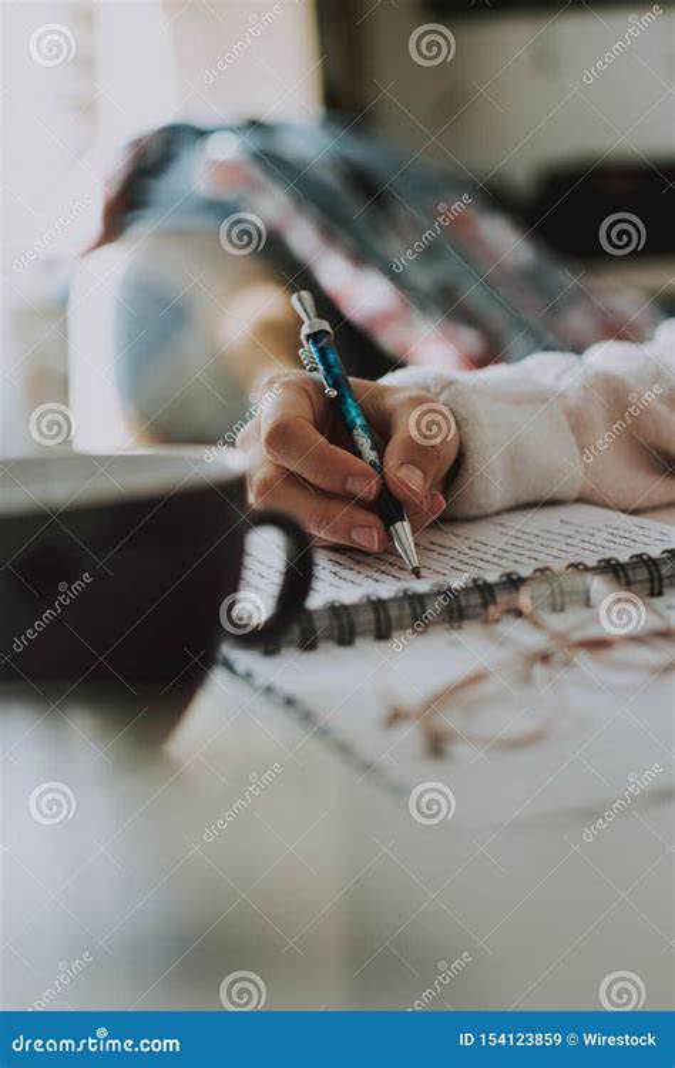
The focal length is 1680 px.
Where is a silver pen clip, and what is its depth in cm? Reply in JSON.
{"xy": [306, 333], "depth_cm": 71.1}
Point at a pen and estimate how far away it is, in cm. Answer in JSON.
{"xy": [351, 417], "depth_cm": 69.3}
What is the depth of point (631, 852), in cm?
63.4
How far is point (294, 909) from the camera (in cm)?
65.0
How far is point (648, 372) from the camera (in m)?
0.727
